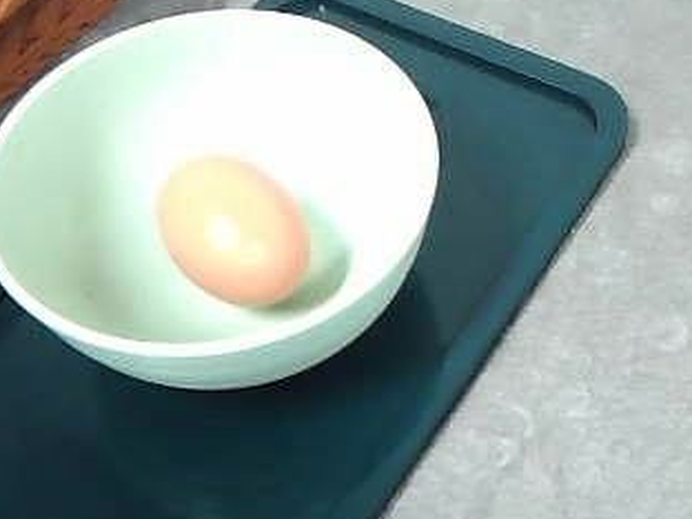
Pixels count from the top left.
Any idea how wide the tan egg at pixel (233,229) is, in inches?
Close to 2.1 inches.
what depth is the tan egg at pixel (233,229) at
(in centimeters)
The camera is 30.7 centimeters from the tan egg at pixel (233,229).
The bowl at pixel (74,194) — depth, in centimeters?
Roughly 31.8 centimeters.
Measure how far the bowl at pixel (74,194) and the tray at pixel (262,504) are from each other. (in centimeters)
~11.6 centimeters
